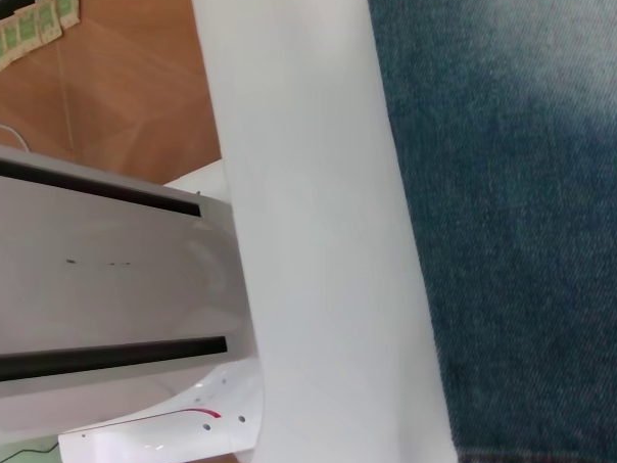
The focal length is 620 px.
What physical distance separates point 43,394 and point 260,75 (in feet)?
1.004

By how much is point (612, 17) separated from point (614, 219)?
0.068 m

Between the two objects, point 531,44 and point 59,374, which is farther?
point 59,374

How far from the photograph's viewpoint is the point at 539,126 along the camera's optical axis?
0.709 feet

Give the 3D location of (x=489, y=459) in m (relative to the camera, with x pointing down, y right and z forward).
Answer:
(0.078, 0.062, 0.213)

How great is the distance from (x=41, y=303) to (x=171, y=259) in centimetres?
17.1

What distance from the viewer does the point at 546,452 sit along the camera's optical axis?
20.5 centimetres

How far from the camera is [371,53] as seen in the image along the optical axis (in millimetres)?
249

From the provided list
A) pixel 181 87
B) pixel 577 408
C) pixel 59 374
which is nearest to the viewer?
pixel 577 408

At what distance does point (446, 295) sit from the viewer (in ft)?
0.738

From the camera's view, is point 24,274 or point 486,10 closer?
point 486,10

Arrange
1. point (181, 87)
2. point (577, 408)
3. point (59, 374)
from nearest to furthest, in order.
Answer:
1. point (577, 408)
2. point (59, 374)
3. point (181, 87)

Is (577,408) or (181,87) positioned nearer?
(577,408)

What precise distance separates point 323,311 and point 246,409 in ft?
1.750

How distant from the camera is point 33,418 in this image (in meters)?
0.492

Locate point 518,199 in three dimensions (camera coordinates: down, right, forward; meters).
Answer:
(-0.011, 0.073, 0.217)

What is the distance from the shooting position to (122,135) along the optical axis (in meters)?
1.314

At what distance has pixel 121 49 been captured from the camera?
1.337 meters

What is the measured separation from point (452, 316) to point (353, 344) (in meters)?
0.041

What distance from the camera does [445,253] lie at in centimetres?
22.7

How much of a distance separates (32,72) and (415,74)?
1.437 m

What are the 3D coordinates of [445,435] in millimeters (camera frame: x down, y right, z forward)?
(73, 49, 222)

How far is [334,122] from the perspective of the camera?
25.4cm
